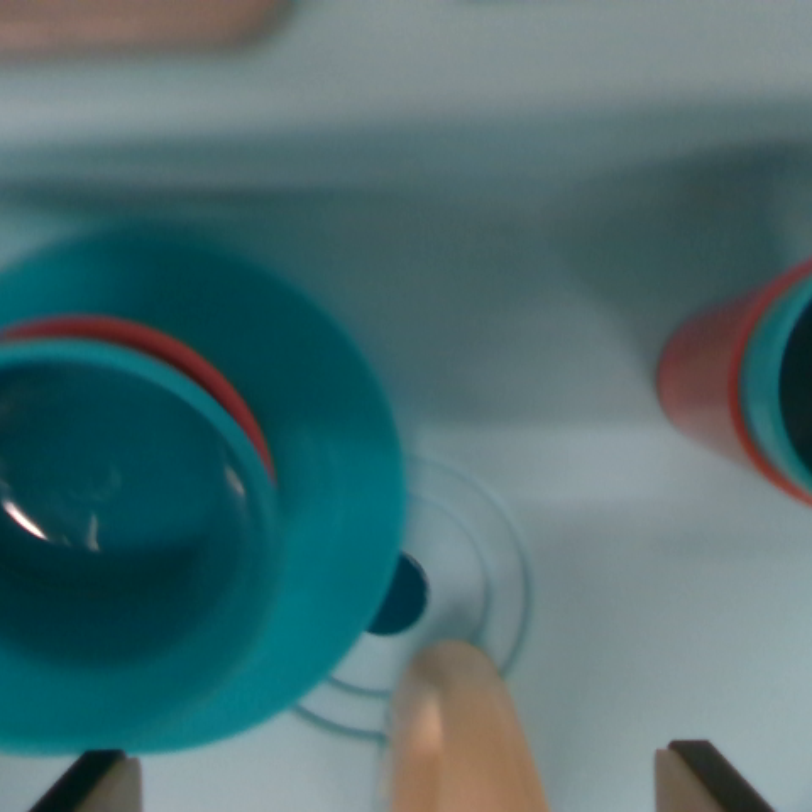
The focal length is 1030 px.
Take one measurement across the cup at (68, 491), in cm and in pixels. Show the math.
True size ≈ 5.6 cm
Opposite edges: (68, 340), (68, 751)
Apparent size = 751 - 340 = 411 px
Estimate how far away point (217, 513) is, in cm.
17.7
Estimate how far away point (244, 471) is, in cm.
14.0
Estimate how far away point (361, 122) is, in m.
0.15
